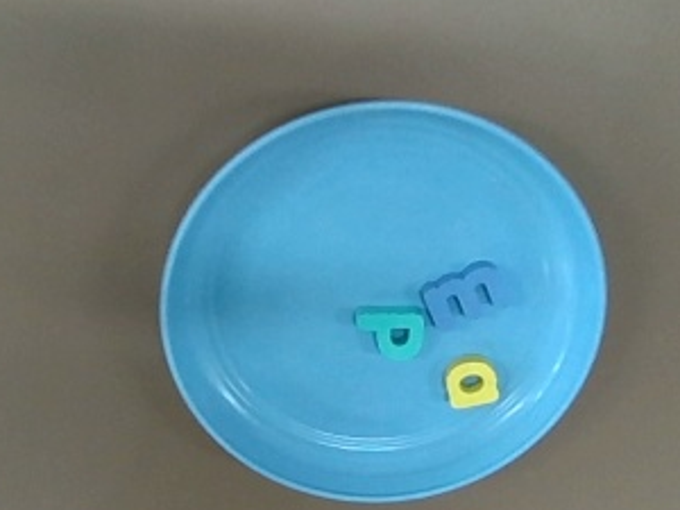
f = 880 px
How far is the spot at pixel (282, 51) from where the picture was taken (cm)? Approximately 37.3 cm
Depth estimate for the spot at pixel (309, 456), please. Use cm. Approximately 43.1 cm
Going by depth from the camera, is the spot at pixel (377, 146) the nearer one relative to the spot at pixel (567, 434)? Yes
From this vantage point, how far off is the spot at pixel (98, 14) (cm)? Approximately 36.2 cm
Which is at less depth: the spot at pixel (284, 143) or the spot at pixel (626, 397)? The spot at pixel (284, 143)
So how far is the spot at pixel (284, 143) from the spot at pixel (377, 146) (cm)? Approximately 4.2 cm
